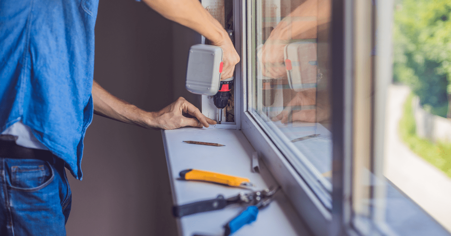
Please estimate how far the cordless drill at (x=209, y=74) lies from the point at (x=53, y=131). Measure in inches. 14.8
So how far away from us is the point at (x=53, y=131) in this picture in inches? 30.7
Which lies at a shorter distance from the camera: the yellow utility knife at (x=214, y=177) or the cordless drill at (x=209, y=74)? yellow utility knife
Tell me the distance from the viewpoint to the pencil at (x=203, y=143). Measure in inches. 33.6
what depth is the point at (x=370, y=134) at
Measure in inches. 15.7
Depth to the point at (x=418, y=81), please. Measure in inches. 14.0
